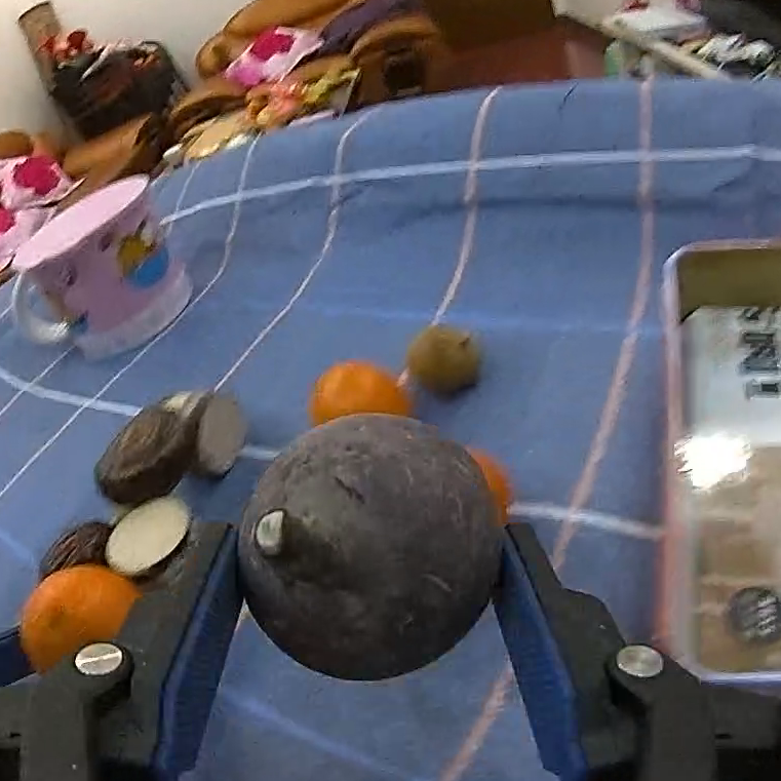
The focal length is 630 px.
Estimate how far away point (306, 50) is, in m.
3.08
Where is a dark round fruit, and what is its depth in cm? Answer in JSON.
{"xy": [371, 559], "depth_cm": 9.2}
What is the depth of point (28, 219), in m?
2.35
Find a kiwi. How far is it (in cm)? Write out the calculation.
Pixel: (443, 357)
Opposite edges: (408, 349), (481, 373)
Span in pixels = √((481 - 408)² + (373 - 349)²) = 77 px
Real span ≈ 3.0 cm
Distance from the camera = focal length × real span / span in pixels = 630 × 3.0 / 77 = 24.5 cm
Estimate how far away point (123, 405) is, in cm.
31.9
